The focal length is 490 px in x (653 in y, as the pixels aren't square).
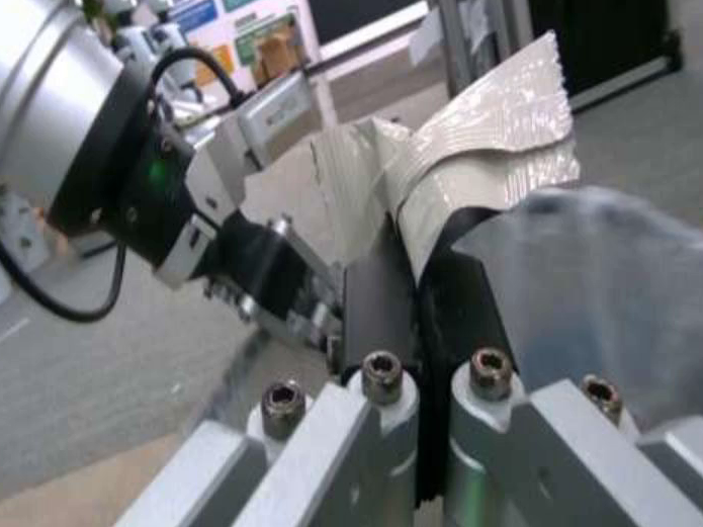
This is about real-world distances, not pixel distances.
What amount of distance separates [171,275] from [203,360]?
3.479ft

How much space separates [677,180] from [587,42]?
1.931ft

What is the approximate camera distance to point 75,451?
1111 millimetres

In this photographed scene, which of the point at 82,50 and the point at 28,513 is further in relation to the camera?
the point at 28,513

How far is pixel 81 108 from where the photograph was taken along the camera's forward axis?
20.2 centimetres

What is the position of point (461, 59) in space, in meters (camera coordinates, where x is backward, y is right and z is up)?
(-1.879, 0.428, 0.599)

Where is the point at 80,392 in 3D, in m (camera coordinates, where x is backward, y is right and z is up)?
(-1.372, -0.753, -0.269)

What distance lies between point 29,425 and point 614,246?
4.921 feet

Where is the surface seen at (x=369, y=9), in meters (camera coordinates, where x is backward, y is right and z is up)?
(-5.174, 0.193, 2.045)

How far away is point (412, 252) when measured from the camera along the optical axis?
0.13m

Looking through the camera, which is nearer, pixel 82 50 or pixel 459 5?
pixel 82 50

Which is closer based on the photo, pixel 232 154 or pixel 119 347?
pixel 232 154

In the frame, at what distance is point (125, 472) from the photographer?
0.95 meters

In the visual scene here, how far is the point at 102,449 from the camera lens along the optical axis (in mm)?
1074

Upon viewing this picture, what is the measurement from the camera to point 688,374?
0.679 feet

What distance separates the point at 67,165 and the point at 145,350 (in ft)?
4.42

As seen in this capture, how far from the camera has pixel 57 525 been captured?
900 mm

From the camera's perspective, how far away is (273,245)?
22.1 centimetres

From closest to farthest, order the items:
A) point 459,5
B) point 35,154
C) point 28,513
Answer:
point 35,154 → point 28,513 → point 459,5

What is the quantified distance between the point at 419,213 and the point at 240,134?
0.471ft

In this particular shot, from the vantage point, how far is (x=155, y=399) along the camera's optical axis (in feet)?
3.85

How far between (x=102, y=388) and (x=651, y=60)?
1.75 meters

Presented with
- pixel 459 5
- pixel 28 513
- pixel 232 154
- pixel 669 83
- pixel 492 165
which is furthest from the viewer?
pixel 459 5
